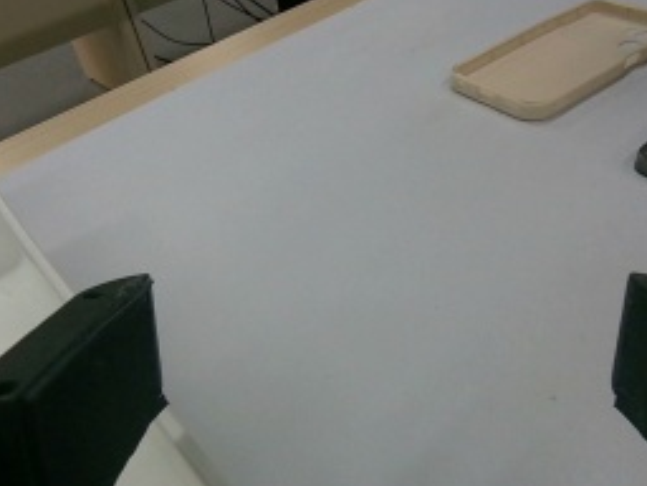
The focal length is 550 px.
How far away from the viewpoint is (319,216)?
30.2cm

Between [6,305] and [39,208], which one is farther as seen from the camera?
[39,208]

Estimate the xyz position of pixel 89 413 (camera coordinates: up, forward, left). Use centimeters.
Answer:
(-2.2, 7.0, 3.0)

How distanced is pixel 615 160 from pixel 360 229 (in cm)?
15.2

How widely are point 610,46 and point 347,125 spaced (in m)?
0.204

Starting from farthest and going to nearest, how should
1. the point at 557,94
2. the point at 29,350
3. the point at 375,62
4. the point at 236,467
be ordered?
1. the point at 375,62
2. the point at 557,94
3. the point at 236,467
4. the point at 29,350

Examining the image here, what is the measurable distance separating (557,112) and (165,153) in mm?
256

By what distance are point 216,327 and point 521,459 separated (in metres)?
0.139

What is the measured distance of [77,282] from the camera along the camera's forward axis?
286mm

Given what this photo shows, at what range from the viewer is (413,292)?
9.90 inches

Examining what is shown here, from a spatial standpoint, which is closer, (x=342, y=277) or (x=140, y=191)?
(x=342, y=277)

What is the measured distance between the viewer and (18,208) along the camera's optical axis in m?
0.344

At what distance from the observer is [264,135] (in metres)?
0.372

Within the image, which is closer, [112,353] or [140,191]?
[112,353]

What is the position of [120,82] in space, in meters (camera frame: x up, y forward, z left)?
(0.542, 1.894, 0.686)

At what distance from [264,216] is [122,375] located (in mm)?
232

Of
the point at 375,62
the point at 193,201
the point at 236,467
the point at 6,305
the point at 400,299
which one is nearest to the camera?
the point at 236,467

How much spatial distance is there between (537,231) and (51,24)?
5.235 feet

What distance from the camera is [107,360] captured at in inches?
2.93

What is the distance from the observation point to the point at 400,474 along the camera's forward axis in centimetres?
18.9

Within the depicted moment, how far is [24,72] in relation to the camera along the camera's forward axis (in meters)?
2.253

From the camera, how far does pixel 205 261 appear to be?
0.935 ft

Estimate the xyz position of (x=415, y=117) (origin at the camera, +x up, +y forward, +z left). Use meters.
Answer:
(0.083, 0.364, -0.061)
